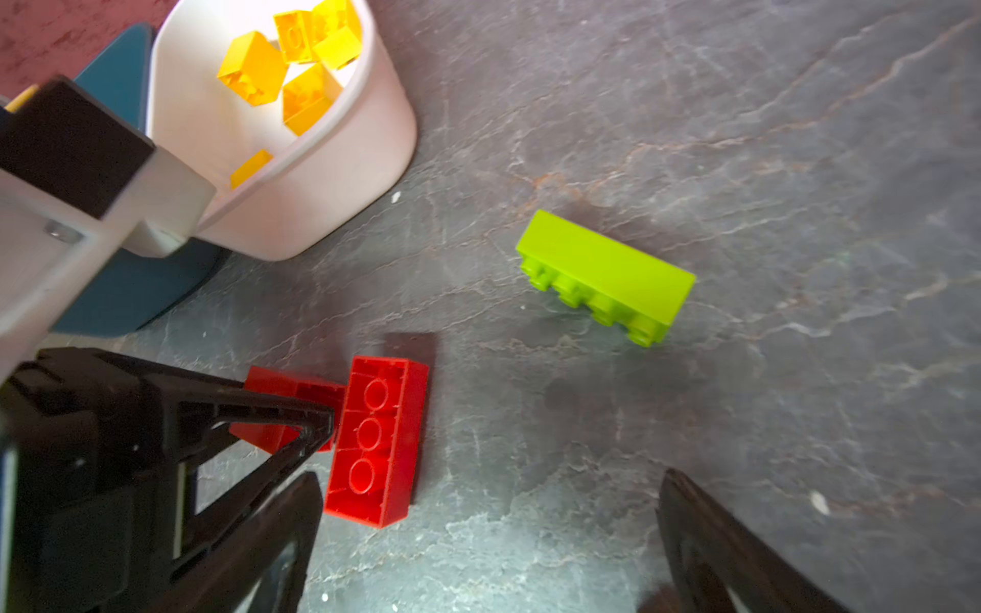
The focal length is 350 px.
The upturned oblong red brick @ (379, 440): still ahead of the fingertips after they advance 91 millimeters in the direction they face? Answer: no
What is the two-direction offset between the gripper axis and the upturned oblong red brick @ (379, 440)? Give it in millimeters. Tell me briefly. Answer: You'd move 45 millimeters to the left and 34 millimeters down.
